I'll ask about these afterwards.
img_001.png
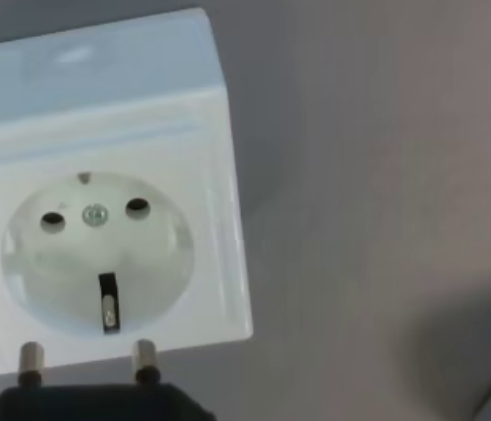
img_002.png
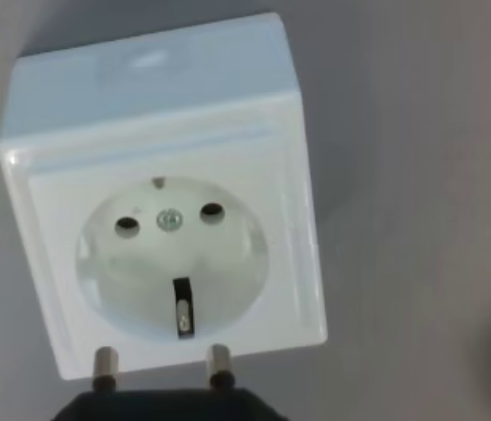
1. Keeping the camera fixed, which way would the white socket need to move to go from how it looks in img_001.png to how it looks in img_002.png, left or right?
Right.
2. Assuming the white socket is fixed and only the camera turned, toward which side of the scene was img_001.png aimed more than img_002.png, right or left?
Right.
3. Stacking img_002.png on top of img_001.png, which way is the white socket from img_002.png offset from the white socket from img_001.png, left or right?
Right.
